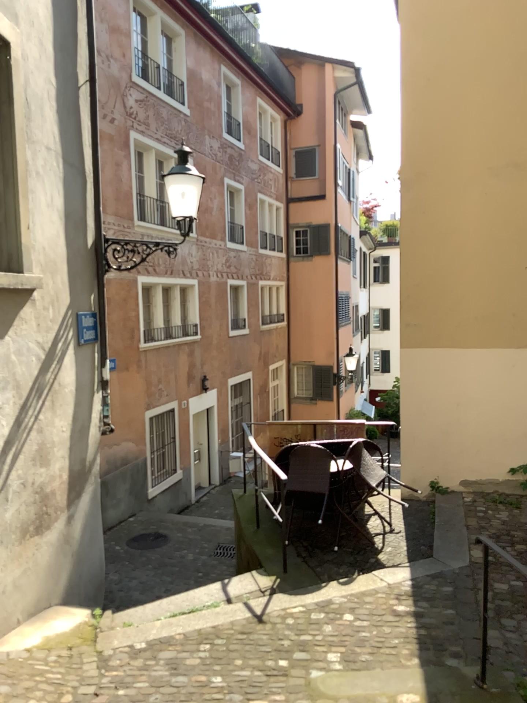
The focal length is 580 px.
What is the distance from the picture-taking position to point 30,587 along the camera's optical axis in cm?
447

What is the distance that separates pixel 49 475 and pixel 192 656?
83.4 inches

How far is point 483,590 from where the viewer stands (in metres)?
3.17

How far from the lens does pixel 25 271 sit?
4297 millimetres

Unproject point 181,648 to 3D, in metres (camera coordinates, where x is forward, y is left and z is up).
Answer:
(3.74, 0.54, -1.93)

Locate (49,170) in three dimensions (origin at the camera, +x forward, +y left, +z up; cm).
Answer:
(476, 178, 148)

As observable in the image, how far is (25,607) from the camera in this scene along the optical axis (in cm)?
436

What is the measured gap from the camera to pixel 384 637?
149 inches

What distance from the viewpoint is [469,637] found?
3727 millimetres

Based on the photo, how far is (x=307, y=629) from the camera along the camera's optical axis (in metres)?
4.06

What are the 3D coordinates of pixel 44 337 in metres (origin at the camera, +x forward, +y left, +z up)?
(4.68, 1.79, 0.09)

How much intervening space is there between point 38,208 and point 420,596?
4.22 metres

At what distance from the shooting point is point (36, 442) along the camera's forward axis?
14.9 ft

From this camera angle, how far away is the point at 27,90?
169 inches
